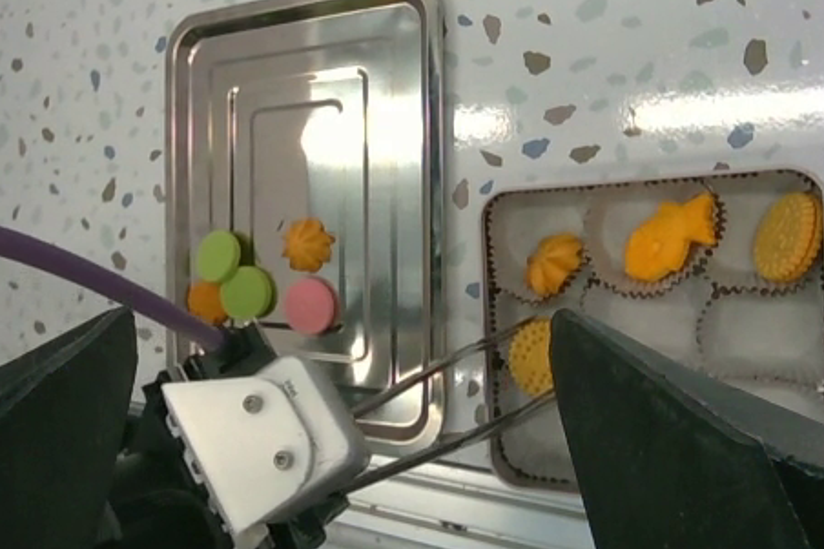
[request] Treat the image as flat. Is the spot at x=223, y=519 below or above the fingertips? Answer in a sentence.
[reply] In the image, the spot at x=223, y=519 is below the fingertips.
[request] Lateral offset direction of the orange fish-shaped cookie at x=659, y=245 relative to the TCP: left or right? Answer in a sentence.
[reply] That's right.
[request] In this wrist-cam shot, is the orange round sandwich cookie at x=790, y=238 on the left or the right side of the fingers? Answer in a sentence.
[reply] That's right.
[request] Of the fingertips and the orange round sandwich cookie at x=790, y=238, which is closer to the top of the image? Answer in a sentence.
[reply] The orange round sandwich cookie at x=790, y=238 is nearer the top of the image than the fingertips.
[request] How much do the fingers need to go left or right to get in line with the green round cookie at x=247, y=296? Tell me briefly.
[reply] From here, 8.0 cm left.
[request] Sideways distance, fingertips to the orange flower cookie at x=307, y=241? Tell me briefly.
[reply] Probably 3.1 cm left.
